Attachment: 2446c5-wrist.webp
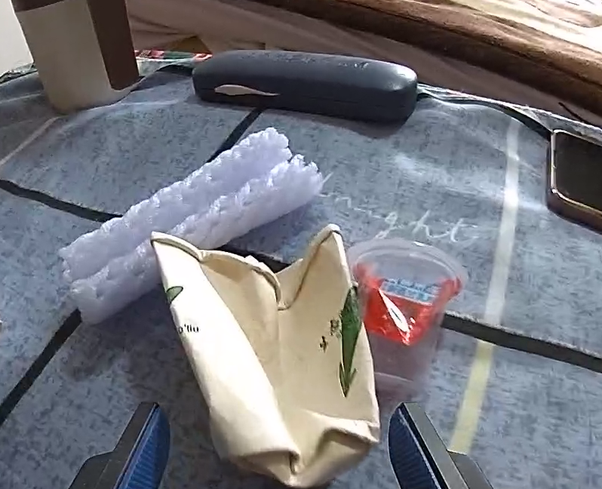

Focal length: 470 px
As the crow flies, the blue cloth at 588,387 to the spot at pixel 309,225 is 13.4 cm.
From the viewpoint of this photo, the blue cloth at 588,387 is 14.2 cm away.
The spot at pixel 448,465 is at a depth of 8.5 cm.
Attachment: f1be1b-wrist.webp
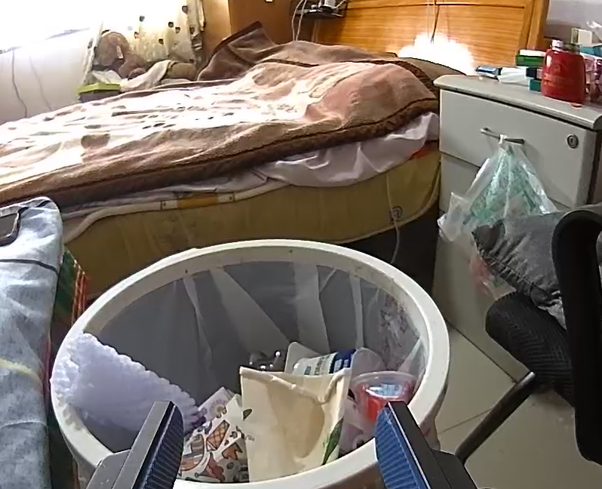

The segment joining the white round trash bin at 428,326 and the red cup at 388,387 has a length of 4.5 cm.
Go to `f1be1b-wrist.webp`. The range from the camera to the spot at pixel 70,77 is 250.8 cm.
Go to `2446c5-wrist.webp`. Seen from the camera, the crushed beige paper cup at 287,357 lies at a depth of 13.0 cm.
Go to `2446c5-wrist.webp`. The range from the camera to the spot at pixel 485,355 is 15.7 cm.
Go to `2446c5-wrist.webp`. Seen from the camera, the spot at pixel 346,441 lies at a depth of 10.4 cm.
